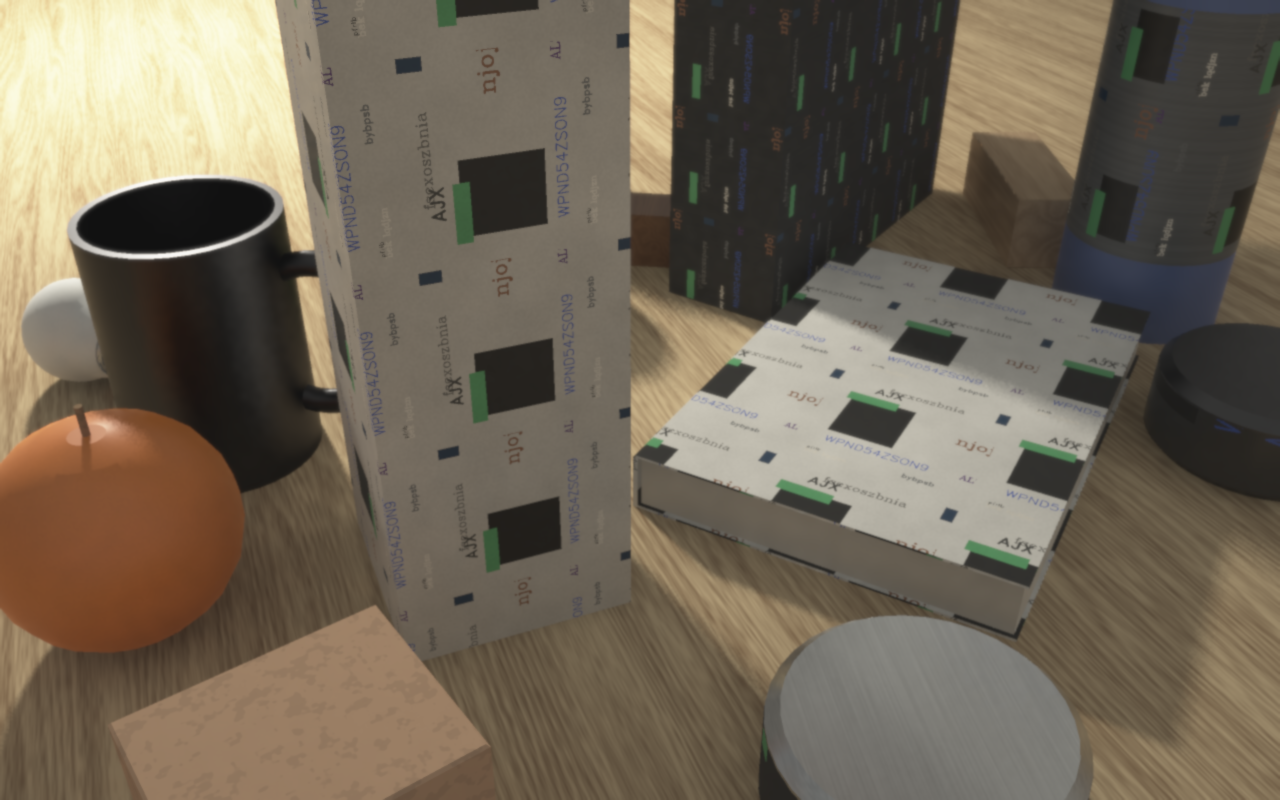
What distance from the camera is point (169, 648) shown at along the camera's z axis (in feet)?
1.24

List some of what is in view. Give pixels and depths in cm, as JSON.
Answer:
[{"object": "cube", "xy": [650, 229], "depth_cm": 60.1}, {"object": "book", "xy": [903, 432], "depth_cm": 44.2}]

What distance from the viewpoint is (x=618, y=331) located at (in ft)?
1.11

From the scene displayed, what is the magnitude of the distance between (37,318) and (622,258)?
293 millimetres

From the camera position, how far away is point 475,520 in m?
0.35

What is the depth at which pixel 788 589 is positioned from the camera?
403 mm

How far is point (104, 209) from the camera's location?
43.5 centimetres

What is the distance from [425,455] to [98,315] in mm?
158

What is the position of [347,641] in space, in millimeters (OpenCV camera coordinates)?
(-73, 60, 293)

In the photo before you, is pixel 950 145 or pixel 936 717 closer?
pixel 936 717

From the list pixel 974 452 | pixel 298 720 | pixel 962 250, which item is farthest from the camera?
pixel 962 250

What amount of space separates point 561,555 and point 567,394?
0.195 ft

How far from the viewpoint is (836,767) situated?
296 millimetres

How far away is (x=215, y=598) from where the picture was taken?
37.5cm

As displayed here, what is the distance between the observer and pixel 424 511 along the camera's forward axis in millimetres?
344

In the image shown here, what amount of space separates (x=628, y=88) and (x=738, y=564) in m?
0.18

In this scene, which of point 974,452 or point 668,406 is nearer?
point 974,452

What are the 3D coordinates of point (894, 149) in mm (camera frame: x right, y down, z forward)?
(134, -132, 622)
